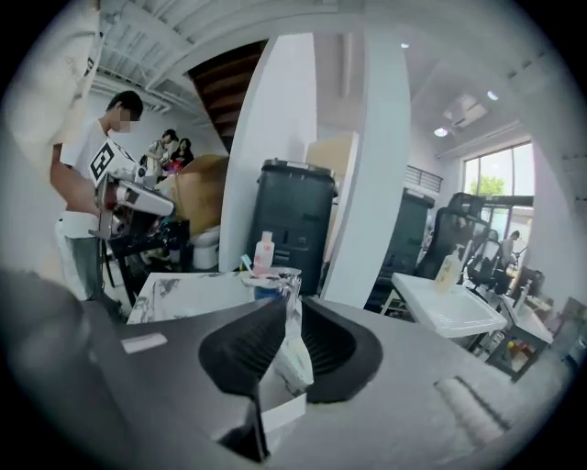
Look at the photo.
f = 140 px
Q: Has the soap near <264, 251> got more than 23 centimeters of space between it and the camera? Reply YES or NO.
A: YES
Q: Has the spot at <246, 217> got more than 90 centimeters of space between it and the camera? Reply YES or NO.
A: YES
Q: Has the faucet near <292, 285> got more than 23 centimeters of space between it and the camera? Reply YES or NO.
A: YES
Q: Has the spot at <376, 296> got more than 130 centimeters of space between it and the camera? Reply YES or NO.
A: NO
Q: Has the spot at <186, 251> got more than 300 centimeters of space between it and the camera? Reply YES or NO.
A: NO
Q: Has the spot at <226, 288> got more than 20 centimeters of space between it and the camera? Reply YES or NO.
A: YES
